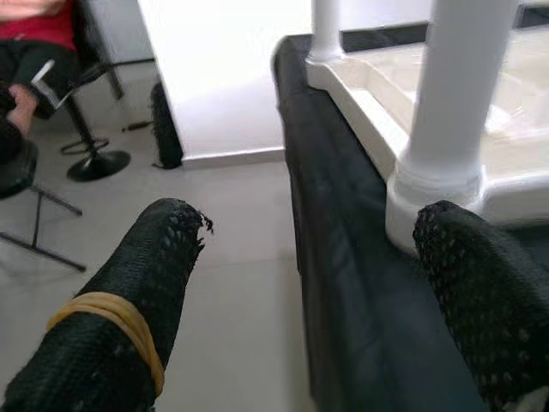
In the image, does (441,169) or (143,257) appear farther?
(441,169)

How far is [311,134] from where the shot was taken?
38.7cm

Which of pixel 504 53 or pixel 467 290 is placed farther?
pixel 504 53

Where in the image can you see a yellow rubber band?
(129, 320)

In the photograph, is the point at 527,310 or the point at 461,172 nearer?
the point at 527,310

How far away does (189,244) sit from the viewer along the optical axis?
0.283 feet

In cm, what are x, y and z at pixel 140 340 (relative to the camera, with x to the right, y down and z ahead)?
(-2.3, 2.5, 6.1)

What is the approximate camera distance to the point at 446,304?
82 millimetres

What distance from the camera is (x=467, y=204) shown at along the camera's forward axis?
0.22 metres

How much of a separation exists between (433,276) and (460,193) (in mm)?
146

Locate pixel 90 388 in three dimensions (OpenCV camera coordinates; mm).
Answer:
(-29, 30, 55)

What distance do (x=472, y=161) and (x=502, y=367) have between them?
171 millimetres

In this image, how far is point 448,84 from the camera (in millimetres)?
186

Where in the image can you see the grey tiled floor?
(232,258)

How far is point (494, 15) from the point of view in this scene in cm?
16.5

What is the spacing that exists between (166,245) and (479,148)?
0.20 meters

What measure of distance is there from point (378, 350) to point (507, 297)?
12.4cm

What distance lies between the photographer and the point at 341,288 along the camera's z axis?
21.3 centimetres

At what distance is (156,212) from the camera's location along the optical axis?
85 mm
